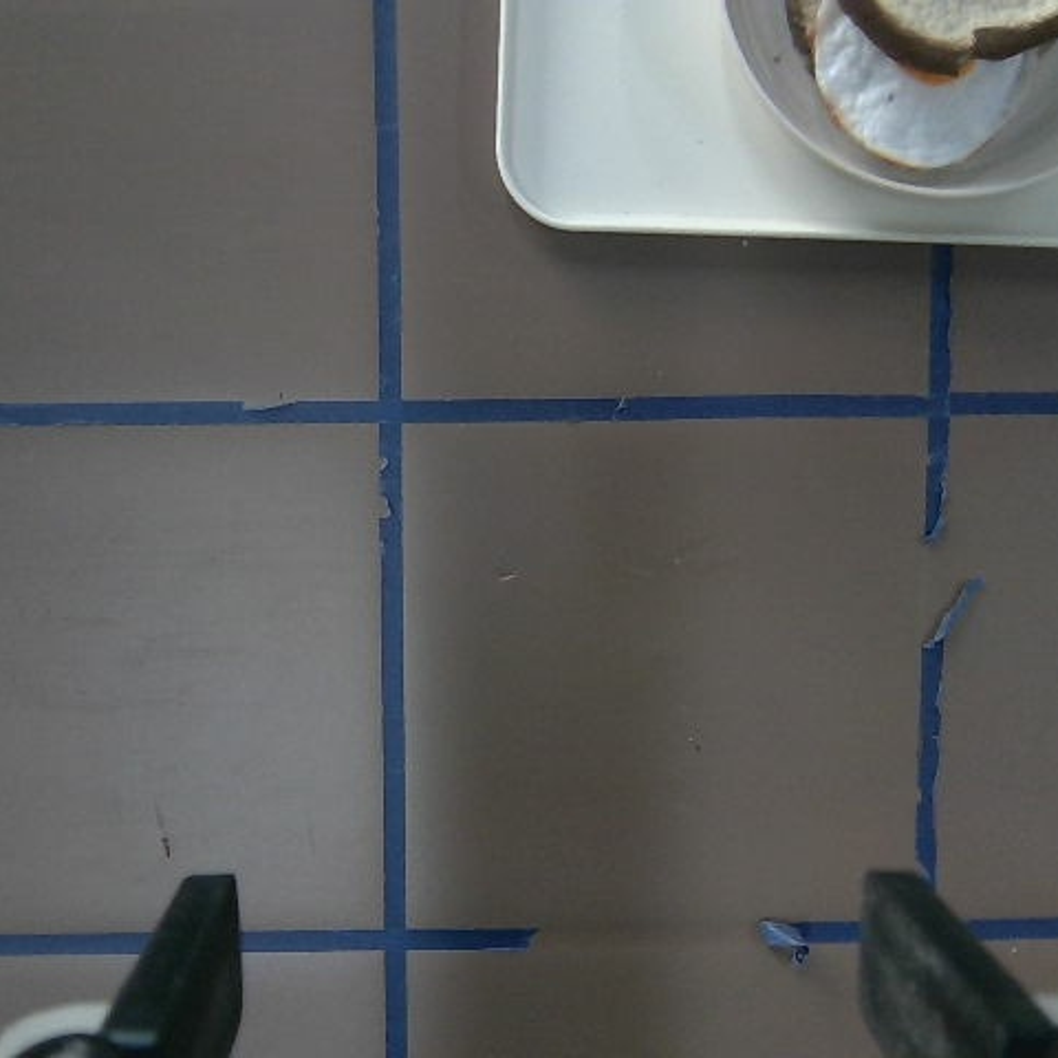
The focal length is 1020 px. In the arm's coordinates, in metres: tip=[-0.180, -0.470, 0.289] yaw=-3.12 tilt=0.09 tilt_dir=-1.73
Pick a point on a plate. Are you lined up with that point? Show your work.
Plate: pixel (898, 179)
Going straight down, the gripper lands at: (485, 647)
Gap right in the picture ≈ 0.180 m
Gap up in the picture ≈ 0.198 m
Picture right, in the arm's axes = (cos(yaw), sin(yaw)) = (cos(-3.12), sin(-3.12)) = (-1.000, -0.022)
Picture up, in the arm's axes = (-sin(yaw), cos(yaw)) = (0.022, -1.000)
Move = gap right * picture right + gap up * picture up = 0.180 * (-1.000, -0.022) + 0.198 * (0.022, -1.000) = (-0.176, -0.202) m
New position = tip + move = (-0.180, -0.470) + (-0.176, -0.202) = (-0.356, -0.672) m
Length of the move = sqrt((-0.176)^2 + (-0.202)^2) = 0.268 m
Lined up (within 0.02 m)? 0.268 >= 0.02, so no
